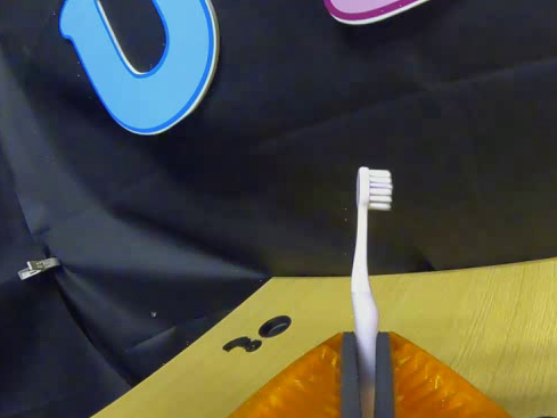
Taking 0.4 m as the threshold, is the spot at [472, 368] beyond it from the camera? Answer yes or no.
no
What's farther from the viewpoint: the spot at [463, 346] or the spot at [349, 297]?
the spot at [349, 297]
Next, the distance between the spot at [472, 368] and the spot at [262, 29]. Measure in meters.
approx. 0.387 m
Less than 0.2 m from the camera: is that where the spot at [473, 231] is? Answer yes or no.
no
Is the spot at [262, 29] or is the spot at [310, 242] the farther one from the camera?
the spot at [310, 242]
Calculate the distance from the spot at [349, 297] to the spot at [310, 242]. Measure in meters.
approx. 0.101 m
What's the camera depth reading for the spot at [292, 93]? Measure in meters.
approx. 0.332 m
